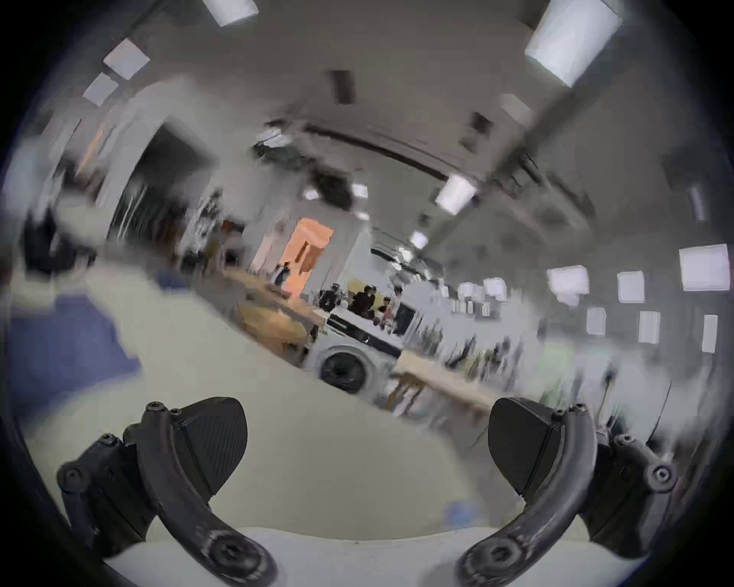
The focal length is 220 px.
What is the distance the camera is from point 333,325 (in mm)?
1485

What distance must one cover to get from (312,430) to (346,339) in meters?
0.86

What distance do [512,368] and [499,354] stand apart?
269.7 cm

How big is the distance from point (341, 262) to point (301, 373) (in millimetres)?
5608

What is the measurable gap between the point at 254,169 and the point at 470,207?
5.51 metres

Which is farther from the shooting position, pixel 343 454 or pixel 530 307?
pixel 530 307

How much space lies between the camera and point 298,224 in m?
6.50

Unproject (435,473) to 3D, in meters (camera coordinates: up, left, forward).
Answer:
(-0.737, -0.280, 0.663)

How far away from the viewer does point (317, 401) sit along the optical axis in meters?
0.83

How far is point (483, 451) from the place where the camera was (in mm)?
2156

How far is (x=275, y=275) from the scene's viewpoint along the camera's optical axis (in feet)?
11.39

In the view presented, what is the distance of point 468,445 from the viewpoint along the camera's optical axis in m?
2.22

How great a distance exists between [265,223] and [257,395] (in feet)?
19.94

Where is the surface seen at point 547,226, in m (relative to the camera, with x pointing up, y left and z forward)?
(1.055, -2.837, 2.543)

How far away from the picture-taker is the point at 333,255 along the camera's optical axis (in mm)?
6430

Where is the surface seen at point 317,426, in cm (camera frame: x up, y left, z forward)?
(-47.3, 17.8, 67.0)

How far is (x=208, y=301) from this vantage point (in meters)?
2.42

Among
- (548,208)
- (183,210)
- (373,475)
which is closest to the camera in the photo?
(373,475)

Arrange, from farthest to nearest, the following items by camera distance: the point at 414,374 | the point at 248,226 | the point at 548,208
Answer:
the point at 248,226 > the point at 548,208 > the point at 414,374

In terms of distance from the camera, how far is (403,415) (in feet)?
7.89

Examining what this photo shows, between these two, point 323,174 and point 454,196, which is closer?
point 454,196

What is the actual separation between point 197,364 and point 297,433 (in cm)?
41.7
